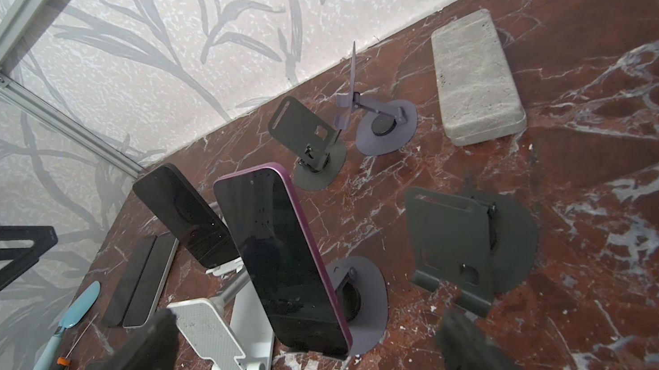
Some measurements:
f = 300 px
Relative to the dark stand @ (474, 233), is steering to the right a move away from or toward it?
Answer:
toward
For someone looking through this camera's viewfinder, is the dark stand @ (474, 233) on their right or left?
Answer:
right
